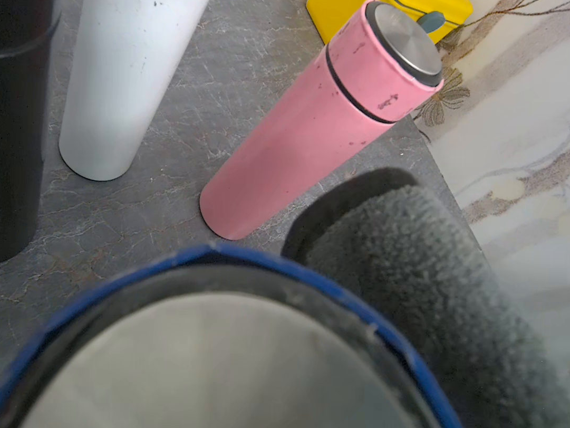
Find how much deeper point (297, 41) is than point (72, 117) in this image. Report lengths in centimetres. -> About 35.4 cm further away.
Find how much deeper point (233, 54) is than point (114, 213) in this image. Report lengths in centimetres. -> About 18.9 cm further away.
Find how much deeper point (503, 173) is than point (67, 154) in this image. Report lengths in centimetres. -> About 42.9 cm further away.
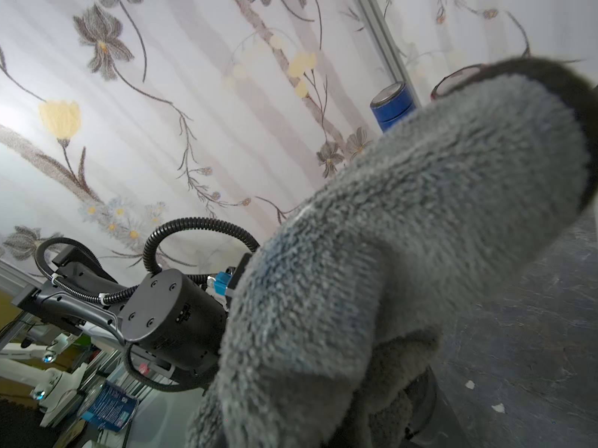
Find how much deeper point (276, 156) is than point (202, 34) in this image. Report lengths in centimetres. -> About 14.5 cm further away.
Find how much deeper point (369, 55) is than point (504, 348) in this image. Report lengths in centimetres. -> About 38.5 cm further away.
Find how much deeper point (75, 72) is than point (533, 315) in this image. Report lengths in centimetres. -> About 14.9 cm further away.
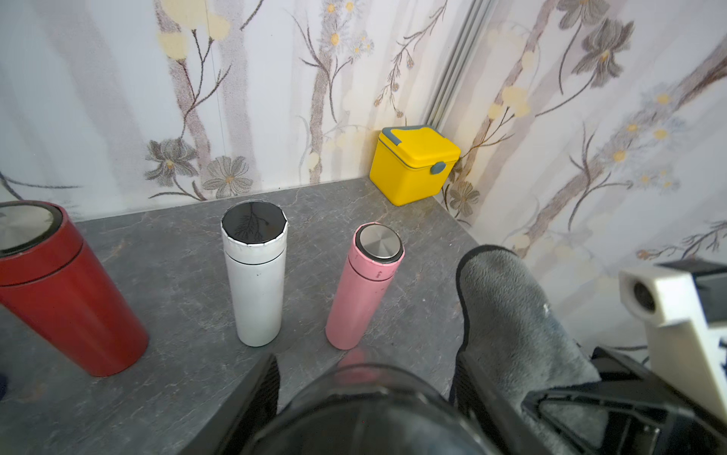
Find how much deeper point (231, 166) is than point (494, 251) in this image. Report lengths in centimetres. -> About 34.4 cm further away.
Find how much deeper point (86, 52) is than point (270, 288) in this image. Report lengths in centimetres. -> About 5.6 cm further away.
